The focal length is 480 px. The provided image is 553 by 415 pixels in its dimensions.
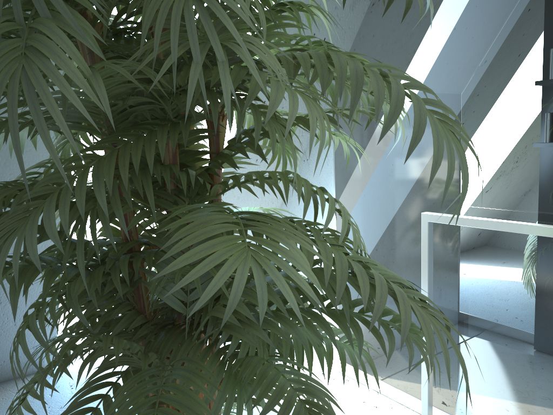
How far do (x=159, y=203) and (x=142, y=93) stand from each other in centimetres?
19

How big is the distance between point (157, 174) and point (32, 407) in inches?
77.2

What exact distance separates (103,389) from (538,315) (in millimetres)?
1890

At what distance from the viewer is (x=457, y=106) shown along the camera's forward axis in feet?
5.51

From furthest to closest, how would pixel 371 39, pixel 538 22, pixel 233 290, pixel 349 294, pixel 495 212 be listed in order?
1. pixel 371 39
2. pixel 495 212
3. pixel 538 22
4. pixel 349 294
5. pixel 233 290

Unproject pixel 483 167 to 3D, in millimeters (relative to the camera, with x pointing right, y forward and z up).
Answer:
(704, 1627, 137)

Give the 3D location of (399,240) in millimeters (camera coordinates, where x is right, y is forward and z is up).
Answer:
(505, 1959, -134)

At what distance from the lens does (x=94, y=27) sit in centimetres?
78

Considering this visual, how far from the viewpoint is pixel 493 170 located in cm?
160

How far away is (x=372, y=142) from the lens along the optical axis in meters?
2.02

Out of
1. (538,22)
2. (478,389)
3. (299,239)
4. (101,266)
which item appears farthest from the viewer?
(478,389)

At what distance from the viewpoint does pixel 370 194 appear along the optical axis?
6.76 feet

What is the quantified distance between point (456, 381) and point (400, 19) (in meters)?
1.39

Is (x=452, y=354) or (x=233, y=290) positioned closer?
(x=233, y=290)

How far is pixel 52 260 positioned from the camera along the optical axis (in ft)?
2.40

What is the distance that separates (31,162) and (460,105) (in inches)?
59.4

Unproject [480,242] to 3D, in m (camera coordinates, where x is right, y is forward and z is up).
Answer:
(0.71, 1.67, -0.12)

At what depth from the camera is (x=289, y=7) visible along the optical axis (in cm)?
88

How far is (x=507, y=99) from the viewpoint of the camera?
5.03 feet

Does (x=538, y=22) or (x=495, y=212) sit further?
(x=495, y=212)

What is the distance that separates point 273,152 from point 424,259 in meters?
1.21

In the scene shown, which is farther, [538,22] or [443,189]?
[443,189]

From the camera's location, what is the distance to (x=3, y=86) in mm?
412
